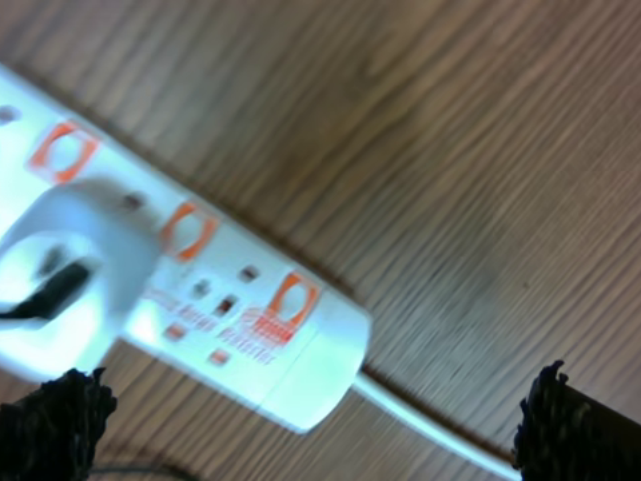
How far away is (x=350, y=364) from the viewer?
20.2 cm

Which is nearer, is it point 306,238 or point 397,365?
point 306,238

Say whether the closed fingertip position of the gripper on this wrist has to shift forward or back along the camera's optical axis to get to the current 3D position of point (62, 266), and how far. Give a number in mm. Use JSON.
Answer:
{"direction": "forward", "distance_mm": 44}

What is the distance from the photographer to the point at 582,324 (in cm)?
24.7

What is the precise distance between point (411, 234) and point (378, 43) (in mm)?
91

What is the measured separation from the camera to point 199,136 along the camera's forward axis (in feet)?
0.631

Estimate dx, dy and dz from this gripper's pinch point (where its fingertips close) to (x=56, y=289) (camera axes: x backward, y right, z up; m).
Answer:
(-0.036, -0.080, 0.020)

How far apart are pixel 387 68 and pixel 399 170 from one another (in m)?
0.047

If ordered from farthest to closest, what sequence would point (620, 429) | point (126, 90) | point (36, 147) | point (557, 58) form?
point (557, 58)
point (126, 90)
point (36, 147)
point (620, 429)

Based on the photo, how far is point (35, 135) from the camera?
0.533 feet

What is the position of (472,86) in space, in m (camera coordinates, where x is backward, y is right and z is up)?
(-0.204, 0.072, 0.073)

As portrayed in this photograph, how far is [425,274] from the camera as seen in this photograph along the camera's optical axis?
0.225 m

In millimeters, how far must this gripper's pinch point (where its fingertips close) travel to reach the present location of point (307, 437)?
162

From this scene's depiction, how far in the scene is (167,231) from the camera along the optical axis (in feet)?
0.576

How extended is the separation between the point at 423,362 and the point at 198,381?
12.0 centimetres

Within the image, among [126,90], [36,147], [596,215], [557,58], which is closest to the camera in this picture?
[36,147]

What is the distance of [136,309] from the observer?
180mm

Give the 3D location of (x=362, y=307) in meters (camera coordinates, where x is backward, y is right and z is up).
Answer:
(-0.208, 0.020, -0.032)

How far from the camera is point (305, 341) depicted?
0.196 meters

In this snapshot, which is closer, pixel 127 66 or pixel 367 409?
pixel 127 66

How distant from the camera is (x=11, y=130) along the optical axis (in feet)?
0.525

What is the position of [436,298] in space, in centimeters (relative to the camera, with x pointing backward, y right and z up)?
(-22.9, 6.1, -3.1)

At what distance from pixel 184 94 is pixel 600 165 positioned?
20.9 cm

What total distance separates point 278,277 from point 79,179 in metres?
0.088

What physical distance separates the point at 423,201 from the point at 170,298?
0.417ft

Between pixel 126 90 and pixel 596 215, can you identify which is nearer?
pixel 126 90

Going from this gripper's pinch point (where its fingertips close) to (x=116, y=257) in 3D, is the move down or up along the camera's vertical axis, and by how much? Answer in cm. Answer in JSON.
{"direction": "up", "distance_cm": 2.9}
